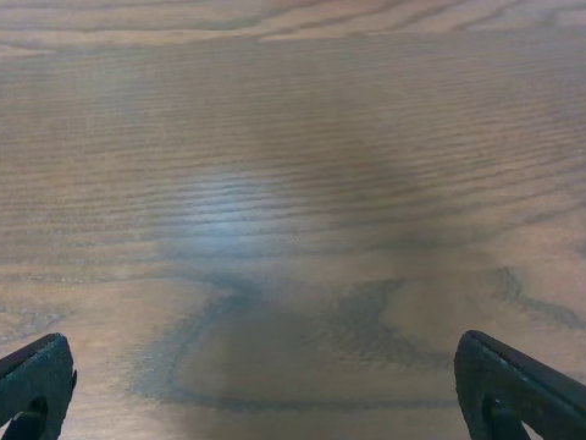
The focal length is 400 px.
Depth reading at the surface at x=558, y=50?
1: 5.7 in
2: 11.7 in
2
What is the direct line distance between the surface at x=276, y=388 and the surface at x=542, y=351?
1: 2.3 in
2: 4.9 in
2
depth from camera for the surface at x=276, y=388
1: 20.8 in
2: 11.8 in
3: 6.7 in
3
